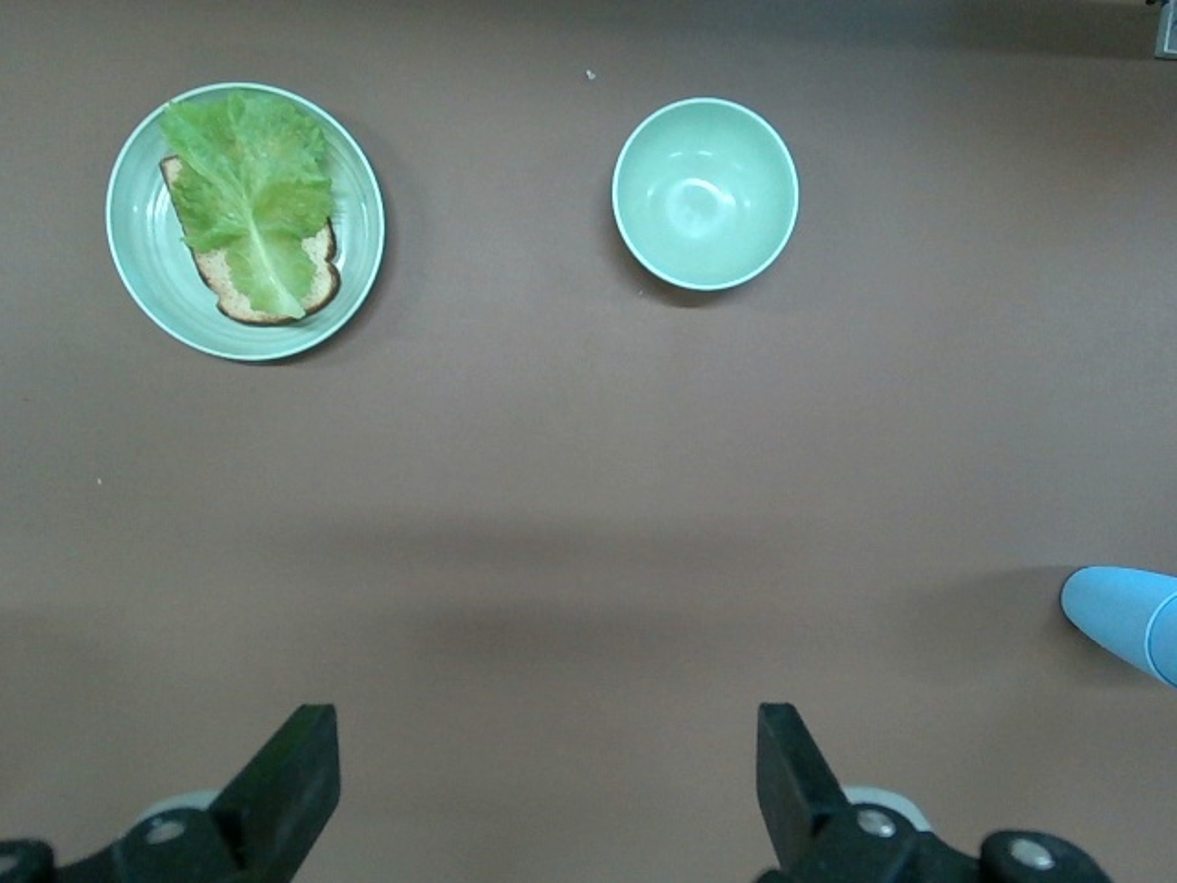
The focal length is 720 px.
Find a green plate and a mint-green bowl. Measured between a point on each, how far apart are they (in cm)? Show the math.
Green plate: at (131, 276), depth: about 52.0 cm
Mint-green bowl: at (705, 195), depth: about 54.4 cm
Gap in the image plane: about 43.1 cm
Depth gap = 54.4 - 52.0 = 2.4 cm
Distance = sqrt(gap in the image plane^2 + depth gap^2) = sqrt(43.1^2 + 2.4^2) = 43.2 cm
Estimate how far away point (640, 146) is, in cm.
51.4
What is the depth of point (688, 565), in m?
0.58
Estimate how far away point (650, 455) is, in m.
0.57
